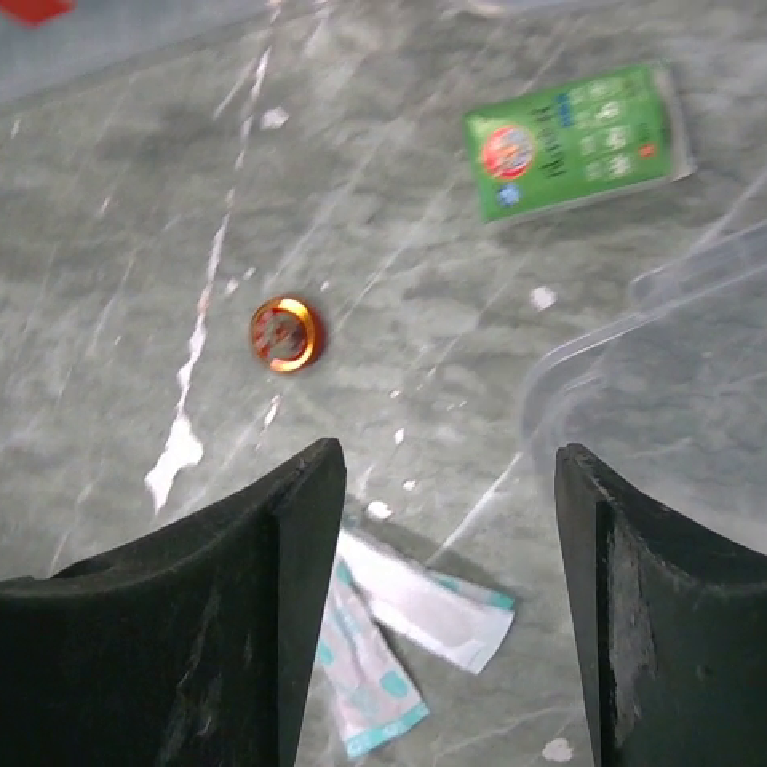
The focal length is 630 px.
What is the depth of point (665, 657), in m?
0.070
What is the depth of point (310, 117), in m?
0.214
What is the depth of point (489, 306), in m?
0.210
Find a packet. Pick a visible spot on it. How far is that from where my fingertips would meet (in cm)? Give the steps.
Where the fingertips would meet: at (460, 450), depth ≈ 14.9 cm
Packet: at (569, 144), depth ≈ 17.9 cm
Forward = object depth - fingertip depth = 17.9 - 14.9 = 3.0 cm
Right of the fingertips ≈ 3.1 cm
Down from the fingertips ≈ -8.4 cm
Total distance = √(forward² + right² + down²) = √(3.0² + 3.1² + (-8.4)²) = 9.4 cm
